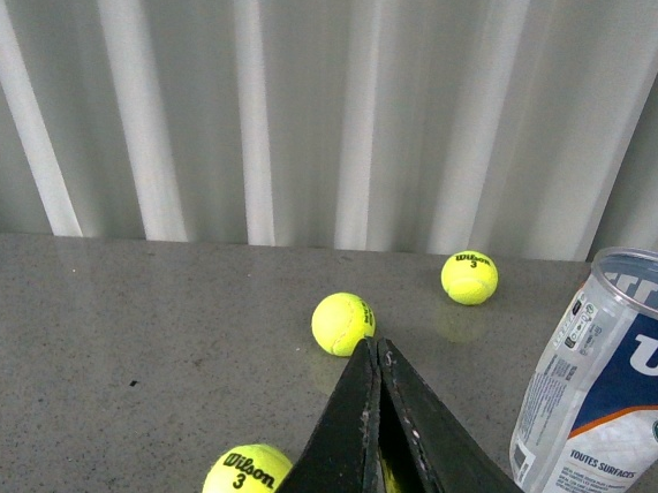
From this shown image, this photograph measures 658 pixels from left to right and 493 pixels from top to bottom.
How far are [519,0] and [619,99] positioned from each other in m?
0.184

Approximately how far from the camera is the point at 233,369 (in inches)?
18.36

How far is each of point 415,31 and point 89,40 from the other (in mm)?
395

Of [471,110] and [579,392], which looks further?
[471,110]

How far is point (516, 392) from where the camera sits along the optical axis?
1.523 ft

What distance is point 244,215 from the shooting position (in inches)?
27.00

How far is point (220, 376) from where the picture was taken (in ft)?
1.495

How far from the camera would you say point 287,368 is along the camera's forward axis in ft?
1.551

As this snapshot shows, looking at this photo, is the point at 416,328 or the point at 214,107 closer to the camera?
the point at 416,328

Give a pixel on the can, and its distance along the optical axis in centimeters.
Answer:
[613,385], 27.4 centimeters

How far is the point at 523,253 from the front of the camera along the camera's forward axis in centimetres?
72.0

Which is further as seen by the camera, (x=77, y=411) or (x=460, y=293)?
(x=460, y=293)

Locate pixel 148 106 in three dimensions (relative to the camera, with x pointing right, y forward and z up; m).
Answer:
(-0.227, 0.578, 0.175)

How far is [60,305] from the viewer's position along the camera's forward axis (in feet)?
1.768

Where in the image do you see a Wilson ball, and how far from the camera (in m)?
(247,486), 0.293 m

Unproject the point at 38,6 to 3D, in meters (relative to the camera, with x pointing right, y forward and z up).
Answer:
(-0.336, 0.534, 0.278)

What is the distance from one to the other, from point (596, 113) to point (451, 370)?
0.387 meters

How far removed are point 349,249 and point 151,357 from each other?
333 mm

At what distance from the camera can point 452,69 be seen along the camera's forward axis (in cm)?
58.0
